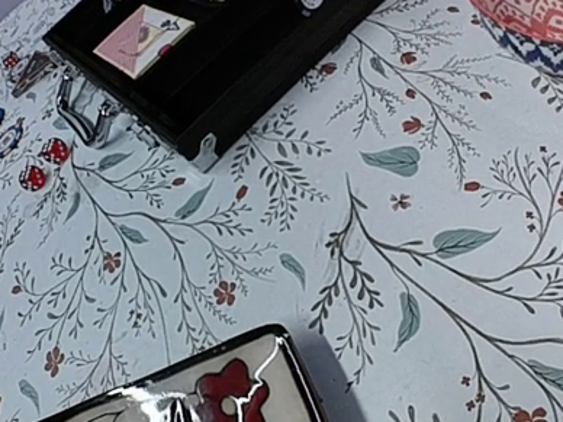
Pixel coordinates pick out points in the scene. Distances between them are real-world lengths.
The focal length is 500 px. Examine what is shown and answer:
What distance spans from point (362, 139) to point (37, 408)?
0.831 feet

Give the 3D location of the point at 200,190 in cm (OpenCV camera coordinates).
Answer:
(-4.9, -1.3, 30.0)

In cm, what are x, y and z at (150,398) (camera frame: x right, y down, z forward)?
(-6.3, 9.0, 22.1)

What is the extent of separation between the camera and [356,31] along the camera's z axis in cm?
32.6

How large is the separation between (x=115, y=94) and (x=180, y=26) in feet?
0.262

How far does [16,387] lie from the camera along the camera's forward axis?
0.275 metres

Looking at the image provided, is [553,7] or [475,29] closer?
[553,7]

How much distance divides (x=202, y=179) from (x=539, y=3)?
24.1 centimetres

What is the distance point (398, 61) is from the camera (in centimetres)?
29.7

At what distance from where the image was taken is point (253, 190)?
0.938ft

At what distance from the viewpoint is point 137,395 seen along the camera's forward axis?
0.730ft

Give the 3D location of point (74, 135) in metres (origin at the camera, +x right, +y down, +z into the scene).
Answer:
(-0.173, -0.065, 0.389)

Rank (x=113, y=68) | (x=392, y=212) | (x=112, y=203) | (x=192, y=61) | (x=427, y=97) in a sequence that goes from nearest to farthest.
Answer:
(x=392, y=212), (x=427, y=97), (x=112, y=203), (x=192, y=61), (x=113, y=68)

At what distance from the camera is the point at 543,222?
21.3 centimetres

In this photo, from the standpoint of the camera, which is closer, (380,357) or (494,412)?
(494,412)

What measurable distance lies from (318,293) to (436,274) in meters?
0.057

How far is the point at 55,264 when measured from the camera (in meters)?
0.317

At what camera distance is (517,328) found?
19.4 cm

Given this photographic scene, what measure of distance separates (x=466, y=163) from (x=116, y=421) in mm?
220

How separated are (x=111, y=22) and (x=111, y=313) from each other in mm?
300

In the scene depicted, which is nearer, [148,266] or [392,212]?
[392,212]

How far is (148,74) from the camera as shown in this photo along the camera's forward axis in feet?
1.173

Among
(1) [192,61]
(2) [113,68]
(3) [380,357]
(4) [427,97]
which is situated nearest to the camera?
(3) [380,357]
